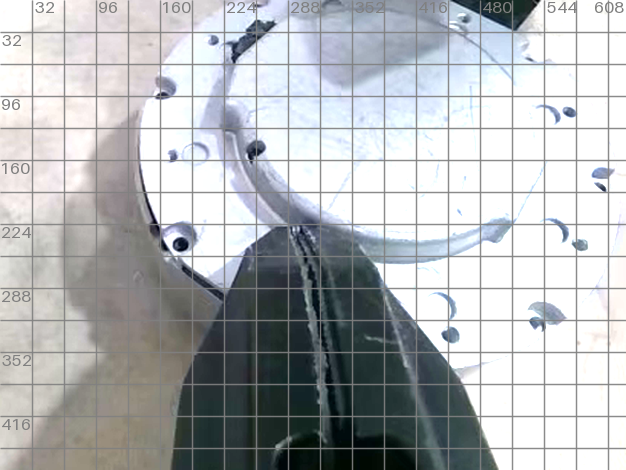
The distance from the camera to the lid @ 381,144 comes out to 113 mm.
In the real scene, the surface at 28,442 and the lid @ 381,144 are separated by 83 mm, point to point.
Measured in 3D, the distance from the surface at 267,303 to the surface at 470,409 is 25 mm.
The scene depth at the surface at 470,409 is 67 mm.
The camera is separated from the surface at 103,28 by 151 mm.
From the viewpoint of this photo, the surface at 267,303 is 73 mm away.
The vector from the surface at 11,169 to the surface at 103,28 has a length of 47 mm.
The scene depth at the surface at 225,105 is 112 mm.
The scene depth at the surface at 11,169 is 128 mm.
